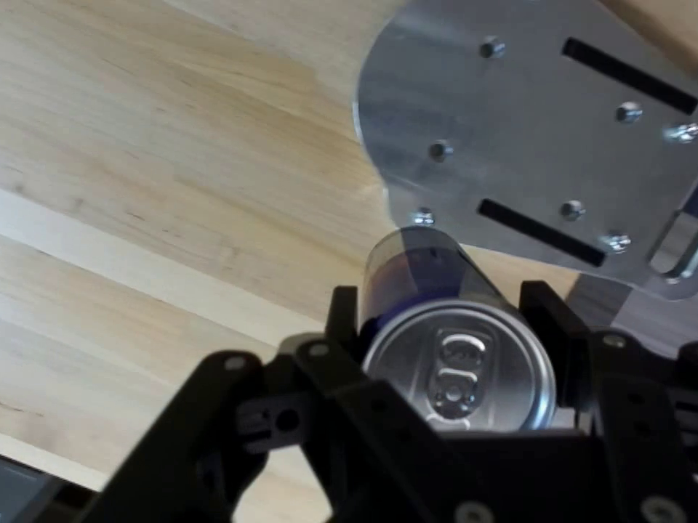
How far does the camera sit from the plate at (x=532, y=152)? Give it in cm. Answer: 35 centimeters
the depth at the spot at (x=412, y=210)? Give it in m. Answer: 0.37 meters
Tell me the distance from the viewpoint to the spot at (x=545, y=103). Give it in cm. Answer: 35 centimeters
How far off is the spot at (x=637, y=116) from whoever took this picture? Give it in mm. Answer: 346 millimeters
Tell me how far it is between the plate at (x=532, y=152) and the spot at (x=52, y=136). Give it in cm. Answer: 34 centimeters
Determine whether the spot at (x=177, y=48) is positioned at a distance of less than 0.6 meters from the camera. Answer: Yes
